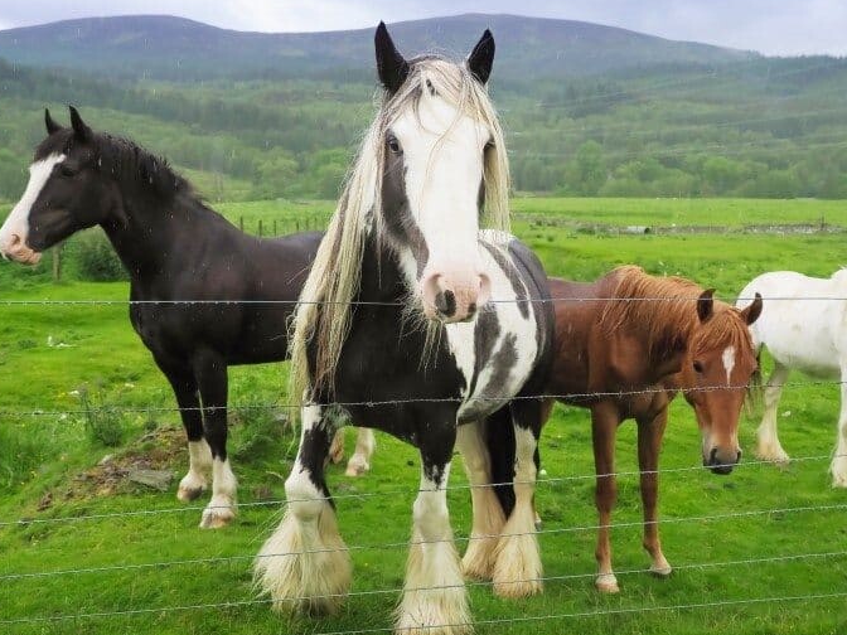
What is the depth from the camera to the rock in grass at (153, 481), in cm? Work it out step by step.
Opposite edges: (127, 474), (172, 482)
Actual size across the view ≈ 38.2 cm
Apparent size = √((172 − 127)² + (482 − 474)²) = 46 px
Focal length ≈ 700 px
Depth = focal length × actual size ÷ apparent size = 700 × 38.2 ÷ 46 = 581.3 cm
